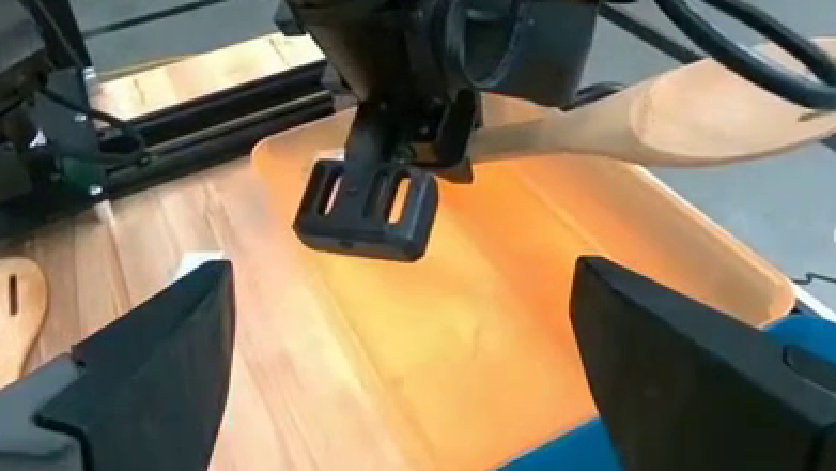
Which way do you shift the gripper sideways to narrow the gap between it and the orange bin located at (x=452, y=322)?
Right

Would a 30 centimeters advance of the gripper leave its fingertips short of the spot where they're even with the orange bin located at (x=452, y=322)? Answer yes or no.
No

